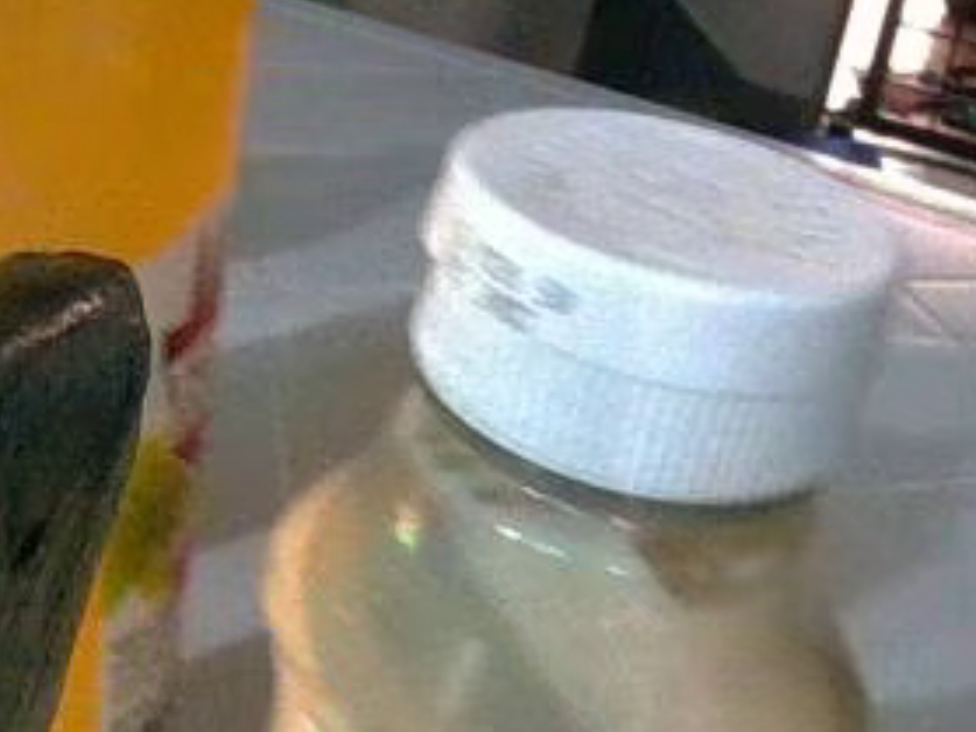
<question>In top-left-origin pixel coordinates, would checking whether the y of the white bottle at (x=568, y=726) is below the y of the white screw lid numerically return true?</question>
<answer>no</answer>
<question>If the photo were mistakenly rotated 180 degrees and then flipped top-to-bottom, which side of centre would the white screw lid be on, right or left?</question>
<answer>left</answer>
